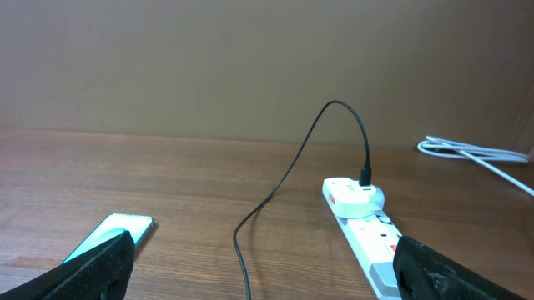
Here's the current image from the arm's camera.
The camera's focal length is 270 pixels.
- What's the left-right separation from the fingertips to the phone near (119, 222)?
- 19.8 cm to the left
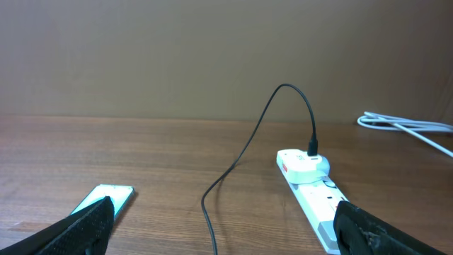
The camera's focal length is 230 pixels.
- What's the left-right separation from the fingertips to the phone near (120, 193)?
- 16.5 cm to the left
